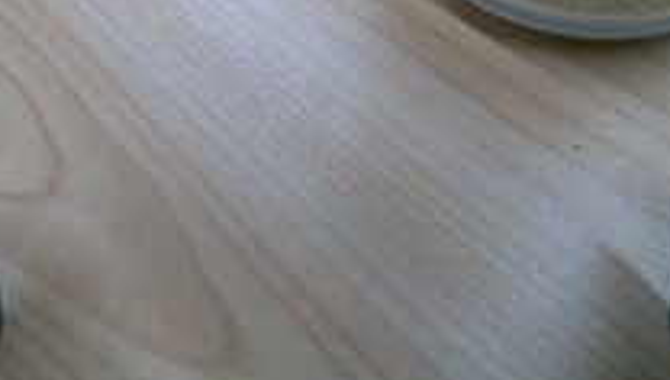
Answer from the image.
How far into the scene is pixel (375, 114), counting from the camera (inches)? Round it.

6 in

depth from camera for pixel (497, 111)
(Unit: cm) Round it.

15 cm

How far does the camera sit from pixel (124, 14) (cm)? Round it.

15 cm

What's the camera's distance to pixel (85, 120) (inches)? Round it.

6 in

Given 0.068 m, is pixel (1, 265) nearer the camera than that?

no

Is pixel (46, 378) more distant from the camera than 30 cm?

no

